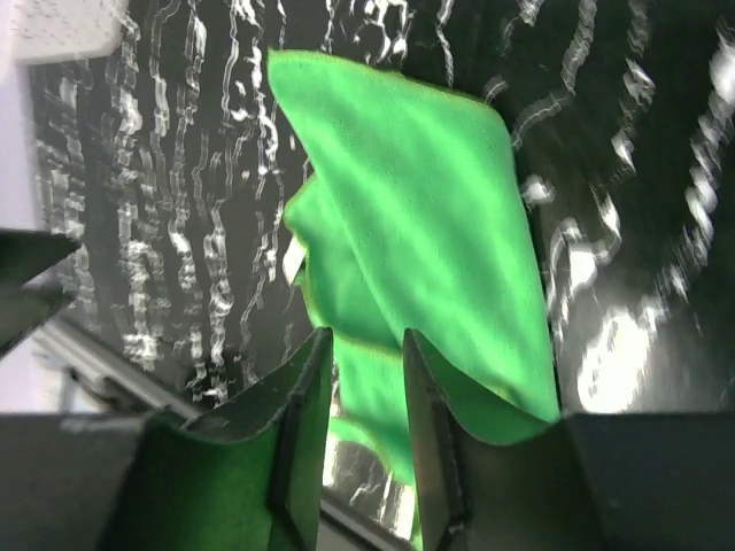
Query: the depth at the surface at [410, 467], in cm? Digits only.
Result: 28.5
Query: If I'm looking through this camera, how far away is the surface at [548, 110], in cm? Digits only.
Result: 24.0
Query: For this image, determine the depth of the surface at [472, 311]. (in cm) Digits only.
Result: 27.2
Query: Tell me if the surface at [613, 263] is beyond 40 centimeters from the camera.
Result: no
